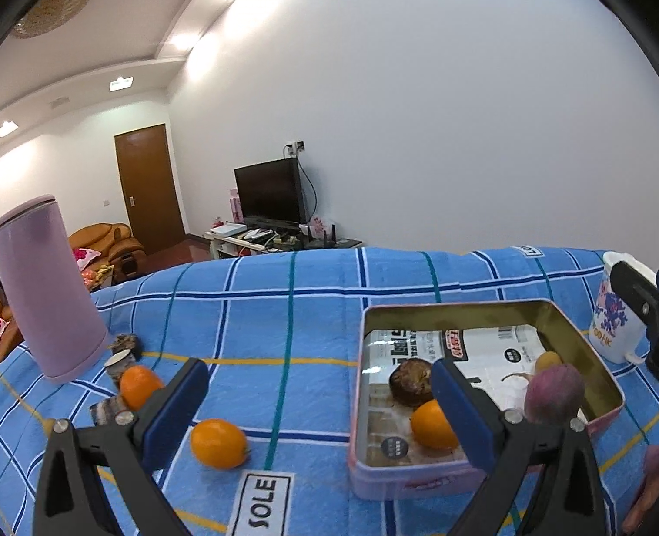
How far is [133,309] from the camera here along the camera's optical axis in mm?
298

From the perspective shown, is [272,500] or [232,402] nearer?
[272,500]

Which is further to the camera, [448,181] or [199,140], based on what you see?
[199,140]

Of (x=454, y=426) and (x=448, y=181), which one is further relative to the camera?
(x=448, y=181)

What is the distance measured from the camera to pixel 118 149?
2.839 meters

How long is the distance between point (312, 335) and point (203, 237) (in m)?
3.831

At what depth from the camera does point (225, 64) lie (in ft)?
6.212

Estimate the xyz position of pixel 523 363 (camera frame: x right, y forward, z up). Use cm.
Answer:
(18.5, 19.1, -8.6)

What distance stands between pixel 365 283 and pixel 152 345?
0.265 meters

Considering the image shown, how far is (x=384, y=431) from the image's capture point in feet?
0.525

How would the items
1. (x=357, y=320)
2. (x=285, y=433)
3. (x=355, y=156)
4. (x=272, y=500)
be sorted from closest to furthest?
(x=272, y=500) → (x=285, y=433) → (x=357, y=320) → (x=355, y=156)

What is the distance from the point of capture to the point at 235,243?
6.310 feet

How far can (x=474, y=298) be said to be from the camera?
0.253m

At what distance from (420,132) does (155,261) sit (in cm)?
368.6

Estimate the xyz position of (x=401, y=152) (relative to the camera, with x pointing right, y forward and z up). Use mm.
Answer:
(366, 1222, 586)

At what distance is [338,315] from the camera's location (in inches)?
10.61

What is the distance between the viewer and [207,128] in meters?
2.492

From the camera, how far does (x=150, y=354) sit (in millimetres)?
254

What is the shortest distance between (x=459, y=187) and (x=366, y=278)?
1049 mm

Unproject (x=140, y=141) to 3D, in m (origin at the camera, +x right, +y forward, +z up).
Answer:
(-2.937, 3.080, 2.066)

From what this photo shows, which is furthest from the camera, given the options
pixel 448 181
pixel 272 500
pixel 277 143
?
pixel 277 143

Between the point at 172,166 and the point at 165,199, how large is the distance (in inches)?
21.71

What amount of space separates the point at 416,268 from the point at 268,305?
169 millimetres
